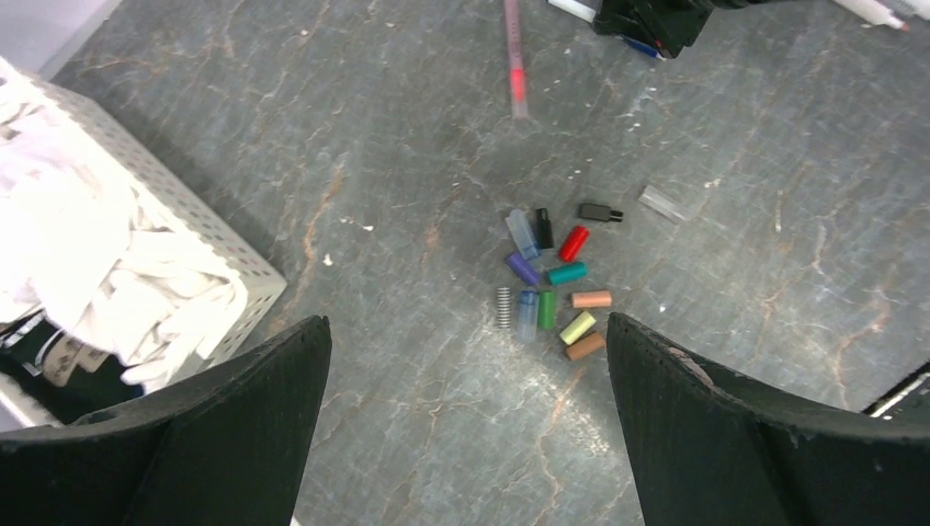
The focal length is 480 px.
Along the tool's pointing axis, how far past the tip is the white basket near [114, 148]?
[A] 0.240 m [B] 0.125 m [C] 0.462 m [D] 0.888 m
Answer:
A
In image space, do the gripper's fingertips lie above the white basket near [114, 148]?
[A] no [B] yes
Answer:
A
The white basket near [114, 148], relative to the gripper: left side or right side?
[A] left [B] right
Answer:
A
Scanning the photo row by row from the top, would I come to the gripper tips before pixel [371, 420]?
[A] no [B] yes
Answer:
B
